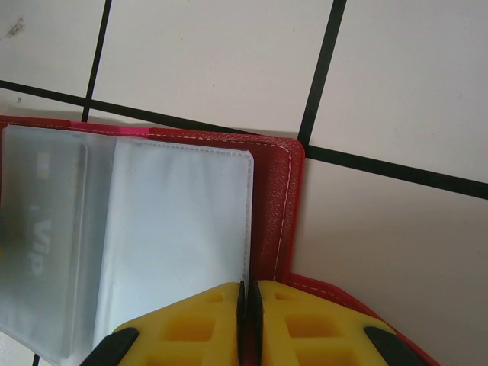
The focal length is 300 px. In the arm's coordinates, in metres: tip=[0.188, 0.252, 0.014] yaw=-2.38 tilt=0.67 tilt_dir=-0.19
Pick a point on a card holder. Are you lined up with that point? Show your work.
Card holder: pixel (276, 217)
Going straight down, the gripper lands at: (250, 297)
Error right in the picture ≈ 0.009 m
Error up in the picture ≈ 0.025 m
Picture right, in the arm's axes = (cos(yaw), sin(yaw)) = (cos(-2.38), sin(-2.38)) = (-0.724, -0.690)
Picture up, in the arm's axes = (-sin(yaw), cos(yaw)) = (0.690, -0.724)
Move = error right × picture right + error up × picture up = 0.009 × (-0.724, -0.690) + 0.025 × (0.690, -0.724) = (0.011, -0.024) m
New position = tip + move = (0.188, 0.252) + (0.011, -0.024) = (0.199, 0.228) m
Length of the move = √(0.011² + (-0.024)²) = 0.026 m
Lined up (within 0.02 m)? 0.026 ≥ 0.02, so no
